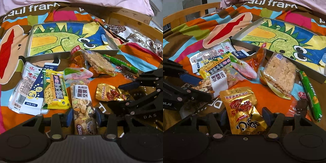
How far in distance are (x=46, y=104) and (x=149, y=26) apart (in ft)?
2.095

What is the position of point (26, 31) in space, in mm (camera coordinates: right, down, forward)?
(-257, -239, 337)

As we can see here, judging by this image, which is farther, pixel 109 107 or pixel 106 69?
pixel 106 69

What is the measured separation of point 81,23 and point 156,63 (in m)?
0.416

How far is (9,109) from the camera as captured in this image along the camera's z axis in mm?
133

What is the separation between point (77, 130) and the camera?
127 millimetres

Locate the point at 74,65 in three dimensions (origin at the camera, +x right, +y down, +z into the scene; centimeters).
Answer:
(-1.8, -4.4, 24.7)

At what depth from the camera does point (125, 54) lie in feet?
1.212

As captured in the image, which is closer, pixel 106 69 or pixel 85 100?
pixel 85 100

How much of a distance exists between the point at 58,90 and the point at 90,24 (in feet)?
1.449

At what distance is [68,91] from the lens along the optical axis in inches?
7.83

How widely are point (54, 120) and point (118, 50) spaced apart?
13.92 inches

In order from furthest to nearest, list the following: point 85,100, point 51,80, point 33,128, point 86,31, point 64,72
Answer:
point 86,31 → point 64,72 → point 51,80 → point 85,100 → point 33,128

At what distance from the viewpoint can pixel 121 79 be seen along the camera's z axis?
0.817 feet

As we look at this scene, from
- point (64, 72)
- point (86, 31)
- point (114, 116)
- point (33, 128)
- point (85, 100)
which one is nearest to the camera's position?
point (33, 128)

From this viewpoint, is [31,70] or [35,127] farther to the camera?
[31,70]

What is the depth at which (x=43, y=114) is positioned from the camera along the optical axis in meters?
0.154

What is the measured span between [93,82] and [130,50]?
0.832 feet

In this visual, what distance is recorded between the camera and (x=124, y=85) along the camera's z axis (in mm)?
203

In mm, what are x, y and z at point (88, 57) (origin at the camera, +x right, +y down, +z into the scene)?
(19, -68, 261)

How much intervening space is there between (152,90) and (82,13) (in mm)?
610

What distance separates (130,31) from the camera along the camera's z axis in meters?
0.423

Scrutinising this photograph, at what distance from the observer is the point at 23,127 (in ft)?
0.197
